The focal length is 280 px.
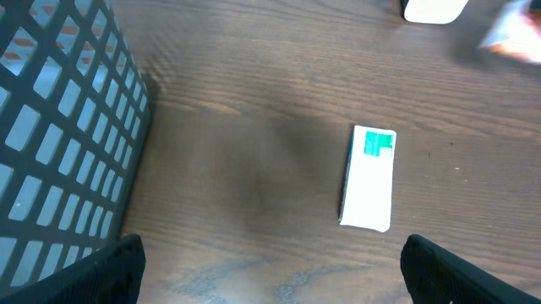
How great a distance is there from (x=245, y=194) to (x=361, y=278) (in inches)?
6.28

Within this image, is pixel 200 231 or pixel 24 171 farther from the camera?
pixel 200 231

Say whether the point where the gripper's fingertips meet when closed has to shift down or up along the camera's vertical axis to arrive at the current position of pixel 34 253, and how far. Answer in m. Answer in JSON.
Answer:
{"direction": "down", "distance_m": 0.032}

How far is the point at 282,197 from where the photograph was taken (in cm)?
33.1

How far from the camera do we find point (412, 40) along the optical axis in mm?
436

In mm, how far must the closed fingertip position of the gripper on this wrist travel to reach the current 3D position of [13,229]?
162

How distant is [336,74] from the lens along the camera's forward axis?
406mm

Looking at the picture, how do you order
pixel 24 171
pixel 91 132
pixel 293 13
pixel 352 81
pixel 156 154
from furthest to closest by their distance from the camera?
1. pixel 293 13
2. pixel 352 81
3. pixel 156 154
4. pixel 91 132
5. pixel 24 171

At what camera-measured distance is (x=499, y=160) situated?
35.9 centimetres

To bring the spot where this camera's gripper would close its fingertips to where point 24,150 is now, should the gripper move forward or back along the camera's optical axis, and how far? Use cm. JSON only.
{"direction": "forward", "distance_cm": 6.4}

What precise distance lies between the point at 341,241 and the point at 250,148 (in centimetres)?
15.7

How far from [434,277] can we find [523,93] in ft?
1.566

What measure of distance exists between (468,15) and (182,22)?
0.481 meters

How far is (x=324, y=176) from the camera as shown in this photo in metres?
0.343

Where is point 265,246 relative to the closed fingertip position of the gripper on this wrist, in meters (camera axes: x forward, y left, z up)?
(0.213, 0.006, -0.072)

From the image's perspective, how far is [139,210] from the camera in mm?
319

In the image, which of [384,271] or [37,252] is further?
[384,271]

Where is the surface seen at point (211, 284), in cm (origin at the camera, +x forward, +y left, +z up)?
(29.1, 6.4, -14.1)

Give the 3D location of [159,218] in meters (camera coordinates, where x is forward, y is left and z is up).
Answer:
(0.316, 0.130, -0.076)

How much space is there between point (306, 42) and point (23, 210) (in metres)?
0.393

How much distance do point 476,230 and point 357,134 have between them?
0.590ft

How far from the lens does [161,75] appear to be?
396mm

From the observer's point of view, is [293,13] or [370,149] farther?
[293,13]

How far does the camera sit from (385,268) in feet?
0.994

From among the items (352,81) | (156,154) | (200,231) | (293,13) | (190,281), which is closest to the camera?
(190,281)

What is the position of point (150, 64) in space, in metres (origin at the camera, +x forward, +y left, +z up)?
(0.403, 0.180, 0.130)

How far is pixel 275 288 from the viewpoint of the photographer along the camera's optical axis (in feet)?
0.958
